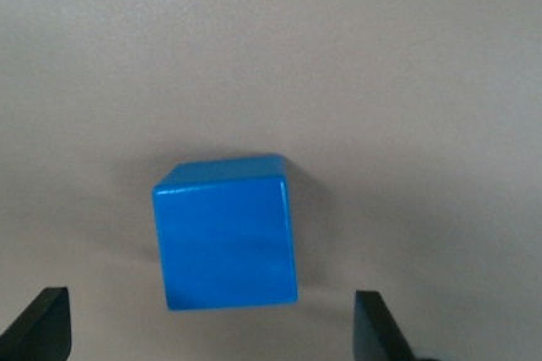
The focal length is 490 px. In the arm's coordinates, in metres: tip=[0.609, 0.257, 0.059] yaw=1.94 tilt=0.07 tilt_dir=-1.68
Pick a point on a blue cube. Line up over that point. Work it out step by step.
Blue cube: at (226, 231)
Spot straight below the gripper: (222, 284)
Offset right in the picture ≈ 0.002 m
Offset up in the picture ≈ 0.020 m
Picture right, in the arm's axes = (cos(yaw), sin(yaw)) = (cos(1.94), sin(1.94)) = (-0.361, 0.933)
Picture up, in the arm's axes = (-sin(yaw), cos(yaw)) = (-0.933, -0.361)
Move = offset right * picture right + offset up * picture up = 0.002 * (-0.361, 0.933) + 0.020 * (-0.933, -0.361) = (-0.019, -0.005) m
Goal = tip + move = (0.609, 0.257) + (-0.019, -0.005) = (0.590, 0.252) m
Distance to move = sqrt((-0.019)^2 + (-0.005)^2) = 0.01965 m
Lined up already (within 0.02 m)? 0.01965 < 0.02, so yes
